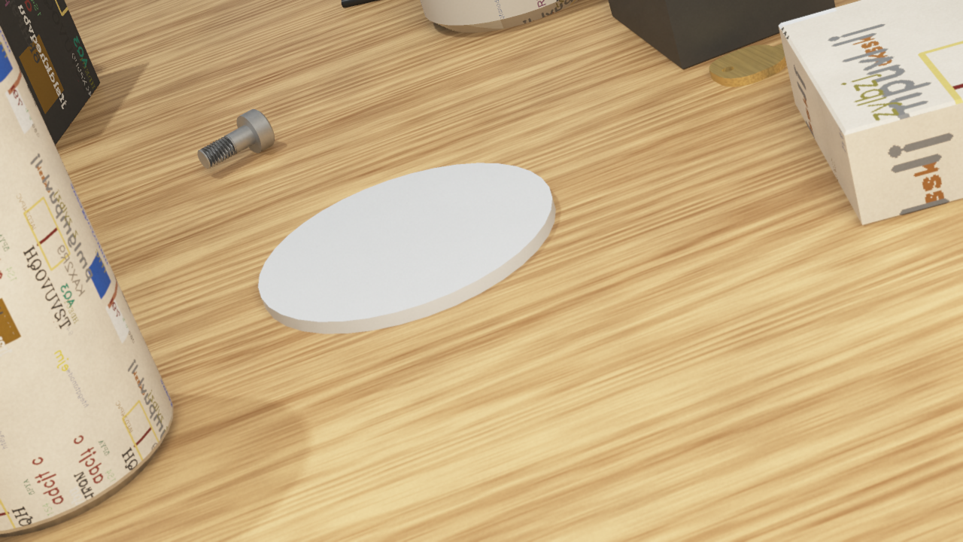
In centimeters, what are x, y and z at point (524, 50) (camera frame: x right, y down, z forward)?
(1.6, -8.3, 58.4)

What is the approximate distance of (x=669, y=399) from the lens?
0.35 metres

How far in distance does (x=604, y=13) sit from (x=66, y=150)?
0.23 metres

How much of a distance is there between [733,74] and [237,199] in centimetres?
17.4

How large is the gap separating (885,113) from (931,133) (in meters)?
0.01

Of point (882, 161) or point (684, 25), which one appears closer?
point (882, 161)

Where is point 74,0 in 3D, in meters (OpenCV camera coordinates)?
(-0.227, -0.151, 0.868)

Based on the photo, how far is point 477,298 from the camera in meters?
0.42

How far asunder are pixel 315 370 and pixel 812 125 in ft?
0.51

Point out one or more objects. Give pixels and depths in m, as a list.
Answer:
- key (748, 65): 0.501 m
- bolt (240, 139): 0.563 m

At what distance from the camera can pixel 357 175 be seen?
0.53m

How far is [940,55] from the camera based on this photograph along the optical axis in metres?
0.41

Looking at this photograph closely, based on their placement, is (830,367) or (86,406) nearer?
(830,367)

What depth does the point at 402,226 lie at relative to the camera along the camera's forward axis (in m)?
0.47

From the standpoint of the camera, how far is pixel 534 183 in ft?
1.54

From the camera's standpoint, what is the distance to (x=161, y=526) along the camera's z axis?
14.57 inches

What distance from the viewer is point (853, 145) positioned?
38.6 cm

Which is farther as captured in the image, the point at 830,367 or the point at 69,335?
the point at 69,335
